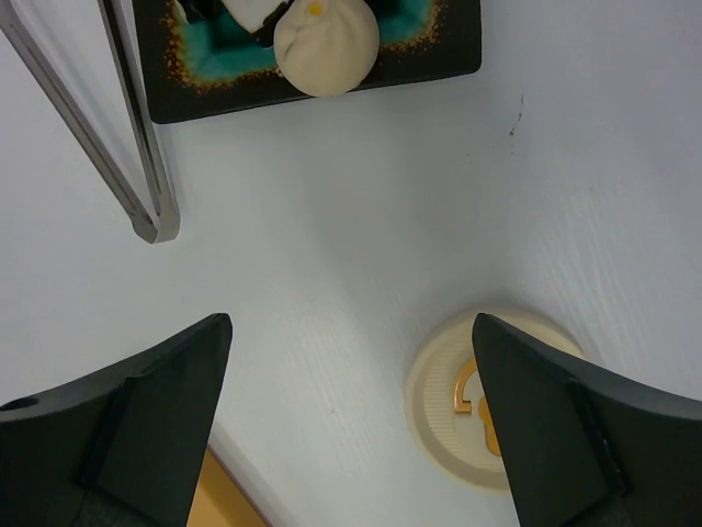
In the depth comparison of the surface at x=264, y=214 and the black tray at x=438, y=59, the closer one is the black tray at x=438, y=59.
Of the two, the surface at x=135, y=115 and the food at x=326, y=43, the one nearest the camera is the food at x=326, y=43.
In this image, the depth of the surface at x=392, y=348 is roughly 285 mm.
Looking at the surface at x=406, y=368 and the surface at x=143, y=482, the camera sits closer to the surface at x=143, y=482.
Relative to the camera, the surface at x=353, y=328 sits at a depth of 289 mm.
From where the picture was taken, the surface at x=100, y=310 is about 330 mm away.
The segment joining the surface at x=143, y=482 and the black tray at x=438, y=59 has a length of 237 mm.
